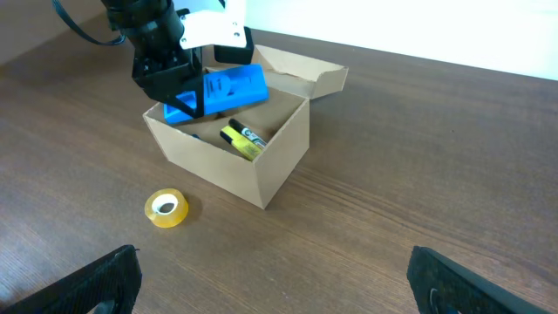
Of the yellow highlighter at pixel 241,143 and the yellow tape roll at pixel 166,218, which is a longer way from the camera?
1) the yellow highlighter
2) the yellow tape roll
1)
To pick up the yellow tape roll at pixel 166,218, how wide is it across?
1) 5.2 cm
2) 3.5 cm
3) 2.4 cm
4) 7.6 cm
1)
How far are the yellow highlighter at pixel 241,143 and the yellow tape roll at pixel 166,218 from each other?
1) 24.2 cm
2) 16.3 cm
2)
